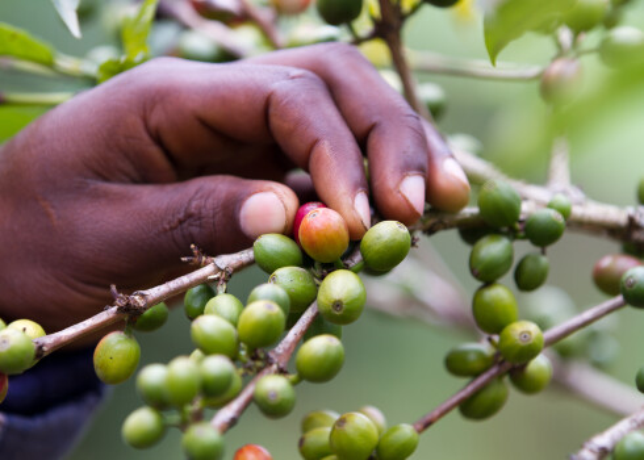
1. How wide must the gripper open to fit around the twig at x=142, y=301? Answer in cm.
0.5
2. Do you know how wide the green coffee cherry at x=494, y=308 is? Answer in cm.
1.3
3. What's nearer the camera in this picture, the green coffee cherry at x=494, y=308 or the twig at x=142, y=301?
twig
